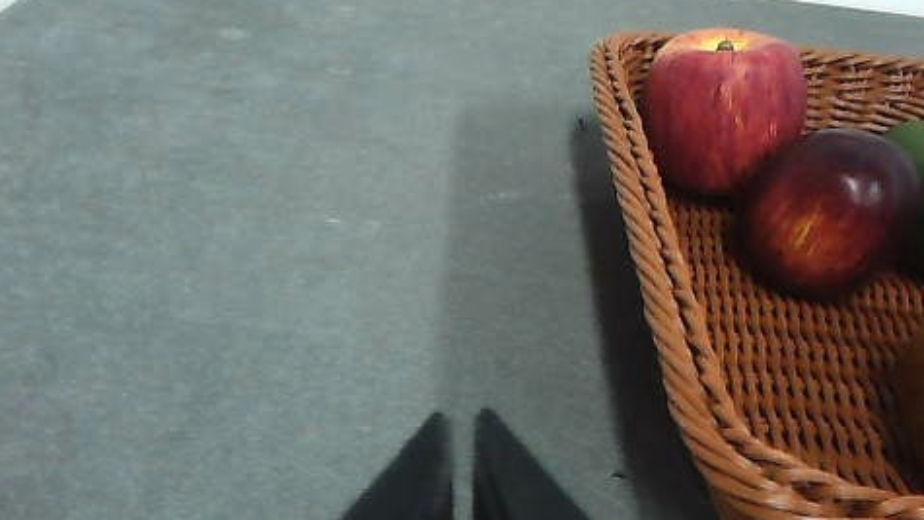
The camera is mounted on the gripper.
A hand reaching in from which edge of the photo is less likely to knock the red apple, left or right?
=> left
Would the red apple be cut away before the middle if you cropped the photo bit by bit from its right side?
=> yes
